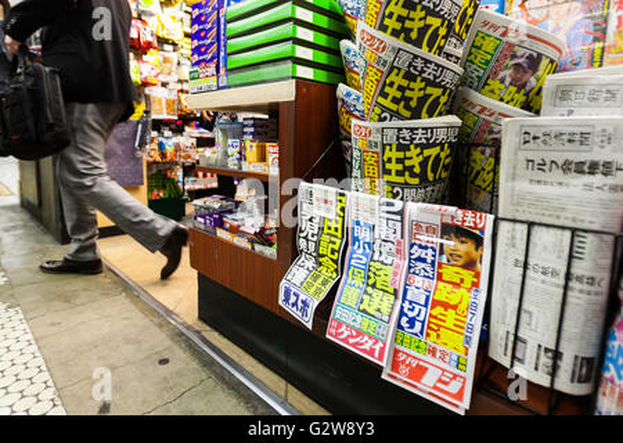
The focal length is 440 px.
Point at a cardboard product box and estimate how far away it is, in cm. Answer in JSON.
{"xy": [283, 74], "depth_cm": 114.5}
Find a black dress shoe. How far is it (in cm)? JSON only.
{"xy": [72, 267], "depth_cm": 216.0}
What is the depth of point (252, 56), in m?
1.233
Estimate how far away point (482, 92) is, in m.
0.932
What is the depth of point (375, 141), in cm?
92.8
